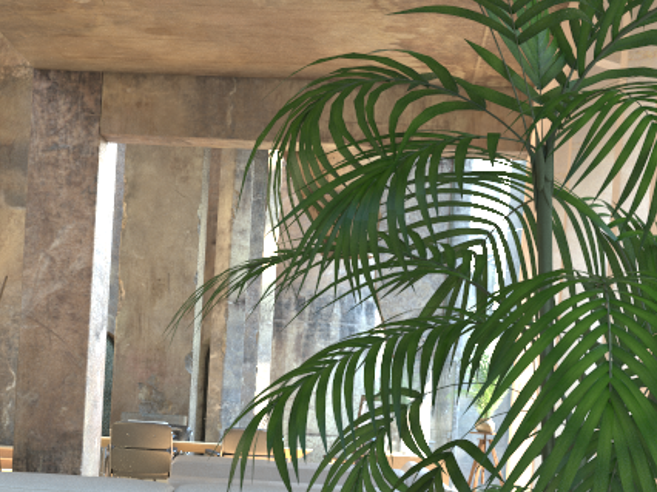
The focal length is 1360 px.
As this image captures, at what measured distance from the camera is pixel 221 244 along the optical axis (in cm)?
1798

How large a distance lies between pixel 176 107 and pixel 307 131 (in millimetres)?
9844

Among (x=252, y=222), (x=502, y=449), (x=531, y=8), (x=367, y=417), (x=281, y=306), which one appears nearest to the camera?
(x=531, y=8)

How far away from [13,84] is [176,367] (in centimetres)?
949

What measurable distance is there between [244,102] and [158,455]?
12.7ft

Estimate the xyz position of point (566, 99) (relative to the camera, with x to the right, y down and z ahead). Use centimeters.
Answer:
(33, -20, 194)

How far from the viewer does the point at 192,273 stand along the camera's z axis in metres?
18.7

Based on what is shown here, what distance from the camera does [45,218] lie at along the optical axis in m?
11.8

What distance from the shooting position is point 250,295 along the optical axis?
19.7 metres

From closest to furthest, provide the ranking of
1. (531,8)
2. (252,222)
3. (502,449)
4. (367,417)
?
(531,8) < (367,417) < (252,222) < (502,449)

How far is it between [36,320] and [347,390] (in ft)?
33.8

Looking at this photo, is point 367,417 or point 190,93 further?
point 190,93

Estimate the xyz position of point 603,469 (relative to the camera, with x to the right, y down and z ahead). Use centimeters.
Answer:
(30, 24, 147)

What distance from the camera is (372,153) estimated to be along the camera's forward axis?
2028 millimetres

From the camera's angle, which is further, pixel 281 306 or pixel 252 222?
pixel 281 306

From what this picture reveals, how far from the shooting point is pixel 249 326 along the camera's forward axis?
19.6 m

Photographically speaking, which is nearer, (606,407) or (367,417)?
(606,407)

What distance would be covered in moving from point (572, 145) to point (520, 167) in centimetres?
660

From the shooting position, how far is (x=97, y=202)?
39.0 ft

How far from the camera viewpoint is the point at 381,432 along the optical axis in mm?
2063

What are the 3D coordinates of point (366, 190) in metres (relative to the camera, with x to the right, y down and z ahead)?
(0.05, -0.08, 1.97)

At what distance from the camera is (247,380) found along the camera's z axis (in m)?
19.5

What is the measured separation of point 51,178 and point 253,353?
8.19 metres
